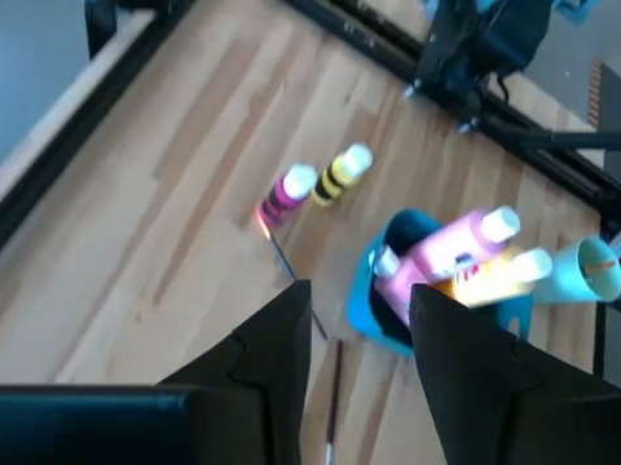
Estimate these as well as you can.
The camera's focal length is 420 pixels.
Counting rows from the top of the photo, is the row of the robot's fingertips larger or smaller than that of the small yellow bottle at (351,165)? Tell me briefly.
The row number is larger for the robot's fingertips.
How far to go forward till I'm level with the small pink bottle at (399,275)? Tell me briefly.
Around 29.6 cm forward.
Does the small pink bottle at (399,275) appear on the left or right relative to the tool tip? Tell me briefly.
Confirmed: right.
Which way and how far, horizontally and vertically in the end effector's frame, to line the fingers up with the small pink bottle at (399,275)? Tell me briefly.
Shift 6.4 cm right and 13.1 cm down.
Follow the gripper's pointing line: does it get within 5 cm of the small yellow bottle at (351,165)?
Yes
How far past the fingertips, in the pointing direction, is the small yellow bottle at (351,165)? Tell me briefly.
About 33.6 cm along the axis.
